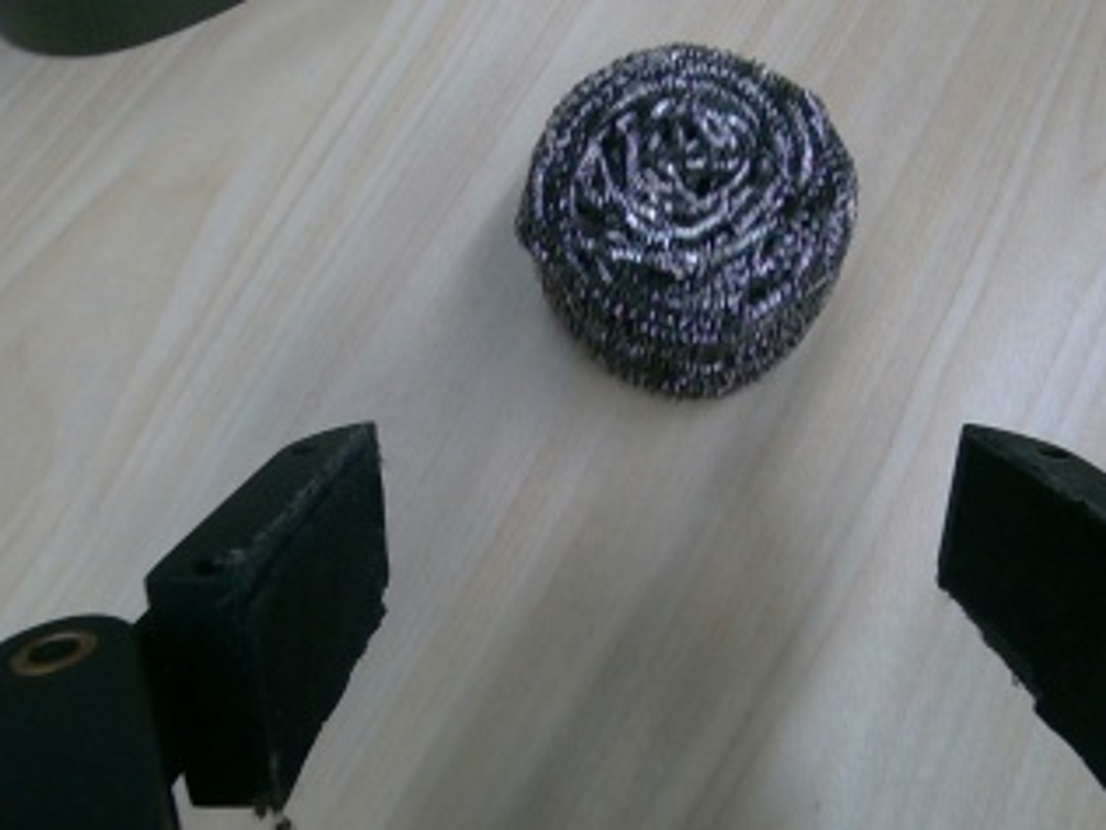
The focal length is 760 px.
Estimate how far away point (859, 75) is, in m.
0.171
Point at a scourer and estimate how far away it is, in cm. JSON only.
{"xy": [691, 215], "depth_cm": 12.2}
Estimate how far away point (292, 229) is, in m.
0.165
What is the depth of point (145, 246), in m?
0.164
